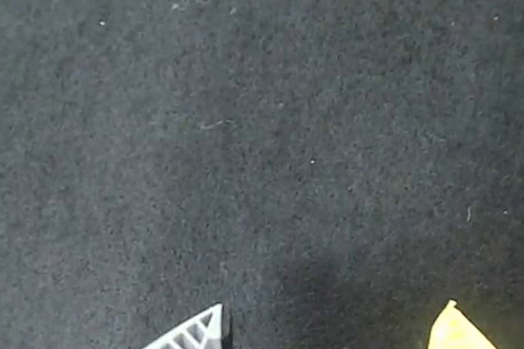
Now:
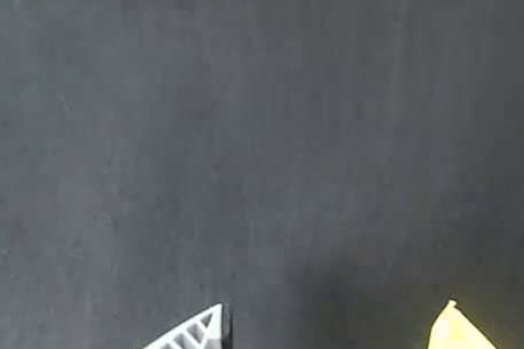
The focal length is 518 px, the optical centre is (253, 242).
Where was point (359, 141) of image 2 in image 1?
[430, 81]
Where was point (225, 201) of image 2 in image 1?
[277, 146]
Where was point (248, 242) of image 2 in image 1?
[301, 192]
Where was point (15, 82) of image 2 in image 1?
[47, 9]
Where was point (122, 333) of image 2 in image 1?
[162, 287]
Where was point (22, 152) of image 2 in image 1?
[55, 87]
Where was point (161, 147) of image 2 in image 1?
[207, 84]
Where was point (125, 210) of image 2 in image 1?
[166, 154]
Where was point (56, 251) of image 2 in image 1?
[92, 197]
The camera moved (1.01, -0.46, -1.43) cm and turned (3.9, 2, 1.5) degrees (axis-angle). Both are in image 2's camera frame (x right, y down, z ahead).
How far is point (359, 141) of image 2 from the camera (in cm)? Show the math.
Same point in image 1: (430, 81)
Lens distortion: small
Without the rotation = (430, 81) rotated by (-3.9, -2, -1.5) degrees = (403, 116)
Disparity in x = 403 - 359 = 44 px
Pixels from centre = 403 - 253 = 150 px
Depth = (focal length * move right - pixels from centre * move ahead) / disparity = (518 * 1.01 - 150 * (-1.43)) / 44 = (523.18 - (-214.5)) / 44 = 737.68 / 44 = 16.8 cm
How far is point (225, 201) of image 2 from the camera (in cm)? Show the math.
Same point in image 1: (277, 146)
Lens distortion: small
Without the rotation = (277, 146) rotated by (-3.9, -2, -1.5) degrees = (257, 182)
Disparity in x = 257 - 225 = 32 px
Pixels from centre = 257 - 253 = 4 px
Depth = (focal length * move right - pixels from centre * move ahead) / disparity = (518 * 1.01 - 4 * (-1.43)) / 32 = (523.18 - (-5.72)) / 32 = 528.9 / 32 = 16.5 cm
